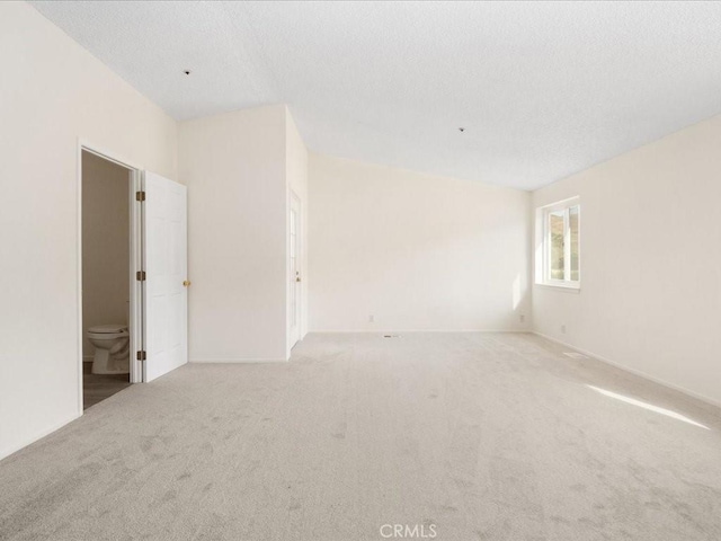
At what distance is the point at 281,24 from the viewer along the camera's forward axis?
3105 millimetres

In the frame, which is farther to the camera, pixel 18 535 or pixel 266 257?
pixel 266 257

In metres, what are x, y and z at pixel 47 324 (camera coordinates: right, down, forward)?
(-2.06, 0.35, 2.79)

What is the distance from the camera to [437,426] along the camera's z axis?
289 cm

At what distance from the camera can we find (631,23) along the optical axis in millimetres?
2400

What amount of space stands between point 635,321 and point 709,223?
1287mm

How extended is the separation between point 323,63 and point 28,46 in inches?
80.9

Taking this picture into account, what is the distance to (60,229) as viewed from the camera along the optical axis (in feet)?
9.49

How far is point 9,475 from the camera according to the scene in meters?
2.21

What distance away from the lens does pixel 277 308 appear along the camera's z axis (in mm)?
4824

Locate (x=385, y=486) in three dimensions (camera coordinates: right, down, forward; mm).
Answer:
(126, 1071, 2104)

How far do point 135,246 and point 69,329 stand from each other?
119 centimetres

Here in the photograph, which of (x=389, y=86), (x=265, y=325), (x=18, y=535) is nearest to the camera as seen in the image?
(x=18, y=535)

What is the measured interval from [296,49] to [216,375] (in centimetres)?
310

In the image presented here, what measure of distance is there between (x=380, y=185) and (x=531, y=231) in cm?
267

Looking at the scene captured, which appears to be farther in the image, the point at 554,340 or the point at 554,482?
the point at 554,340

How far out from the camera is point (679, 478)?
2184 mm

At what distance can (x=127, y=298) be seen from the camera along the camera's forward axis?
5.01 m

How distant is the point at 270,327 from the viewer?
4.83m

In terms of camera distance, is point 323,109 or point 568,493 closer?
point 568,493

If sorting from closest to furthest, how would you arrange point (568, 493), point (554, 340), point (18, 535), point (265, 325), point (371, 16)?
point (18, 535)
point (568, 493)
point (371, 16)
point (265, 325)
point (554, 340)

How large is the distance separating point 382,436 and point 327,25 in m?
2.85

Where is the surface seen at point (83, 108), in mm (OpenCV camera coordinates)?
(-2071, -1211, 3172)
